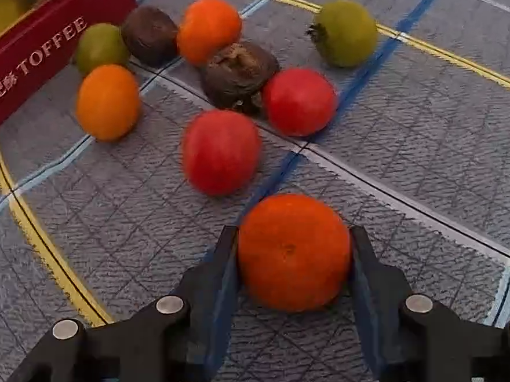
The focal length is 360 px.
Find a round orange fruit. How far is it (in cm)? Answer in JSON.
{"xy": [294, 251], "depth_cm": 9.9}
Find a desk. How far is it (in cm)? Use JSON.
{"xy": [470, 112], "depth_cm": 16.9}
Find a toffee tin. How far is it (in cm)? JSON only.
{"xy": [1, 86], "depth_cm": 17.6}
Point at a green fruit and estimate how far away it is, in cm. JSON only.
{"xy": [101, 47], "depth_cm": 18.0}
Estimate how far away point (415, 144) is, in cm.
15.7
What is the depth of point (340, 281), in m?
0.103
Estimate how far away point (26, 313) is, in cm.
10.6
